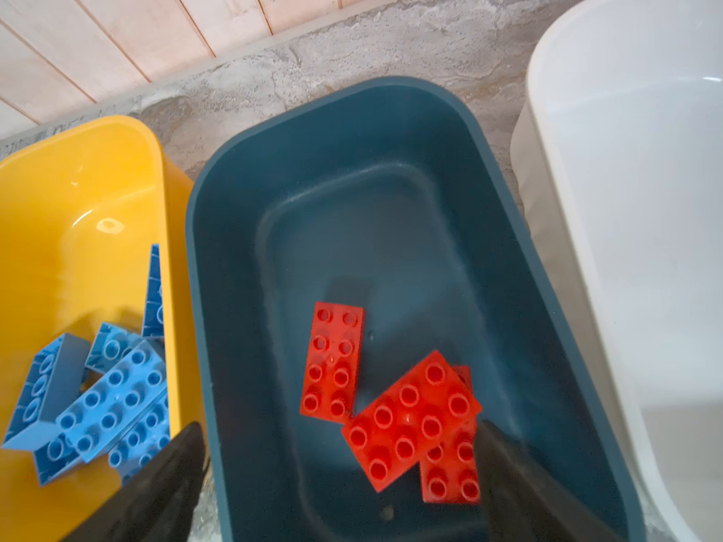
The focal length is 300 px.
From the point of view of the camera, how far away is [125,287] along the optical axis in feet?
0.76

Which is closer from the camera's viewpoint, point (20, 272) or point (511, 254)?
point (511, 254)

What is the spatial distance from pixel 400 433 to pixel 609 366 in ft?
0.30

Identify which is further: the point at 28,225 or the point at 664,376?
the point at 28,225

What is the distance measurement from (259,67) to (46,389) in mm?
279

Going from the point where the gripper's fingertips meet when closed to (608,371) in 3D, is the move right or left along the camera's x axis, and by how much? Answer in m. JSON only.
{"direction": "right", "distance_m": 0.105}

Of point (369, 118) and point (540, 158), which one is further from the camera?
point (369, 118)

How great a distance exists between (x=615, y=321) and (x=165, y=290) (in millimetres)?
254

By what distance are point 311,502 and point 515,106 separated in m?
0.28

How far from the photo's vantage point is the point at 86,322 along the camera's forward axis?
22.9cm

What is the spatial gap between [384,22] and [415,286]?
0.693ft

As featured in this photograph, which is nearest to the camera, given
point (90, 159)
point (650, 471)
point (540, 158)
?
point (650, 471)

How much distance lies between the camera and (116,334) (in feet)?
0.70

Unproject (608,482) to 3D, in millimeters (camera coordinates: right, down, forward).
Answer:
(91, 74, 122)

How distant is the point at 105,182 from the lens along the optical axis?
23.0 centimetres

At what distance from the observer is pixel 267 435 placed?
175 millimetres

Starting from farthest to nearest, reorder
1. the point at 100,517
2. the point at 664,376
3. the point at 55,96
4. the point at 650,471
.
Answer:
the point at 55,96 → the point at 664,376 → the point at 650,471 → the point at 100,517

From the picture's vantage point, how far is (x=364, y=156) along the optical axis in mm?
210

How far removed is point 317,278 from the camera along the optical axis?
212 millimetres

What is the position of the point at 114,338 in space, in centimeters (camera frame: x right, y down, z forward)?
(-18.6, 4.8, 21.4)

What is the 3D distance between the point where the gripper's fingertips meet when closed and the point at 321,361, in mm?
91

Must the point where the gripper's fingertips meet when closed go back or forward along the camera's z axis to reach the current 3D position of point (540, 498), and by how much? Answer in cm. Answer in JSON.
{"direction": "back", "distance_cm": 2.7}

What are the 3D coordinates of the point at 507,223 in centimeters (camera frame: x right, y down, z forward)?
(6.6, -2.0, 14.2)

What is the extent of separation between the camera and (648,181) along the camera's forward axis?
7.85 inches

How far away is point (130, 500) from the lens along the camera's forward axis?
6.2 centimetres

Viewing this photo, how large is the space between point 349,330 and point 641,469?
0.13 meters

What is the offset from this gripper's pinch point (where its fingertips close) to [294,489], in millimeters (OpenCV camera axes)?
(-32, 75, 87)
